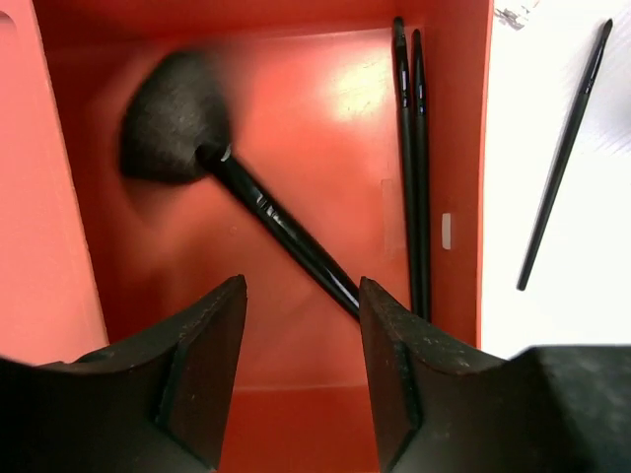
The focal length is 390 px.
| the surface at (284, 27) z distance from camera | 16.5 centimetres |
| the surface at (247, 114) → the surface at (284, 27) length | 4.0 centimetres |
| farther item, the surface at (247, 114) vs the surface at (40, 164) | the surface at (247, 114) |
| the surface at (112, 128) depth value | 17.5 centimetres |
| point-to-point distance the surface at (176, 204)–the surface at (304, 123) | 7.2 centimetres |
